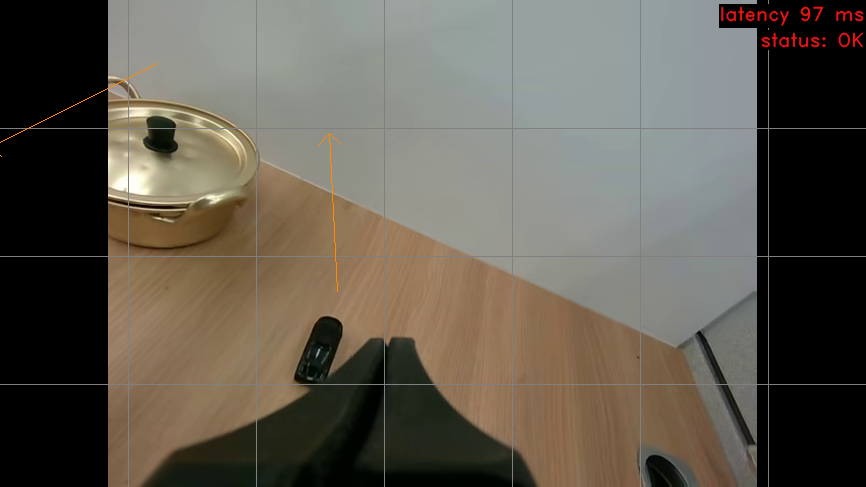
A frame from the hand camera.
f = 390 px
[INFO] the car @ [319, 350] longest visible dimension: 2.6 in
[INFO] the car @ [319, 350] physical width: 1.1 in
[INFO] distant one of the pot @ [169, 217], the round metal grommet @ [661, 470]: the round metal grommet
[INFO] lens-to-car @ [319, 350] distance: 13.9 in
